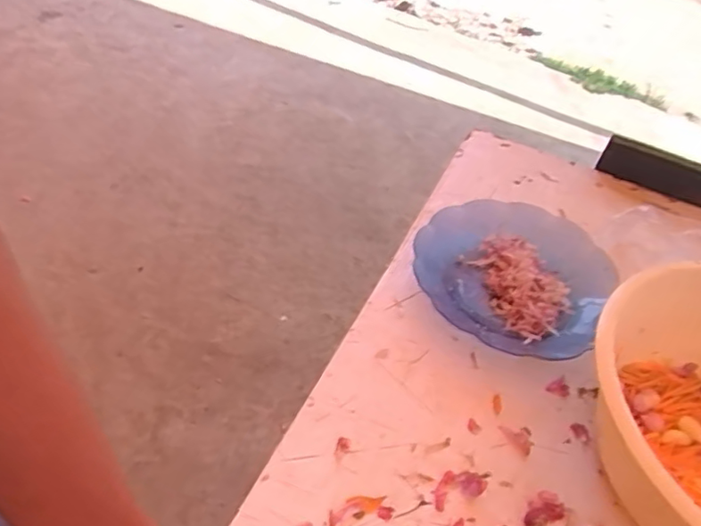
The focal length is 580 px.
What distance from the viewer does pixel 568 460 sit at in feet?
1.414

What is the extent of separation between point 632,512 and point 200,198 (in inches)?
59.10

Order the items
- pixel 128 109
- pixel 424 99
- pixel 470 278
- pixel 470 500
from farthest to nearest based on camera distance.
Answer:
1. pixel 424 99
2. pixel 128 109
3. pixel 470 278
4. pixel 470 500

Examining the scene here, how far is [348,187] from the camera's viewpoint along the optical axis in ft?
6.078

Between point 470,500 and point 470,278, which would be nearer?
point 470,500

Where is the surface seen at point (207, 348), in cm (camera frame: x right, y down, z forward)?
(-33.5, 19.9, 135.6)

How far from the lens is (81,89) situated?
205.2 centimetres

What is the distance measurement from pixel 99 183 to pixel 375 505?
1.619 metres

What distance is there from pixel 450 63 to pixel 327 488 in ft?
8.075

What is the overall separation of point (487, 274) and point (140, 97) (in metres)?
1.784

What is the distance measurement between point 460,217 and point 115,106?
177.1cm

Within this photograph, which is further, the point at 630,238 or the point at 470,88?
the point at 470,88

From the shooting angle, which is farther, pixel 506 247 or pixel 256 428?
pixel 256 428

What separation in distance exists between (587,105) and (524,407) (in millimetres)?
2547

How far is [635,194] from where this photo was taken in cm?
67.5

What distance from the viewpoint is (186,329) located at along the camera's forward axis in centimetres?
138.1

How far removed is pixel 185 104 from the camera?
198.0 cm

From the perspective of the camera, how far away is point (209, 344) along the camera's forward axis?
53.80 inches

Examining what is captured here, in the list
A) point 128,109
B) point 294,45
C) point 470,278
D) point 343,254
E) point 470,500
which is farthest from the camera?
point 294,45

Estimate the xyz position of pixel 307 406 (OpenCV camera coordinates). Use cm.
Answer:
(-3.2, 10.8, 43.6)

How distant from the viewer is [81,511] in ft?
0.884

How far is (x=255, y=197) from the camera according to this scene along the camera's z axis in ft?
5.622

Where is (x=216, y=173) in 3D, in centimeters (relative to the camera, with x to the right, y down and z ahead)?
(-40.6, -27.1, 175.5)
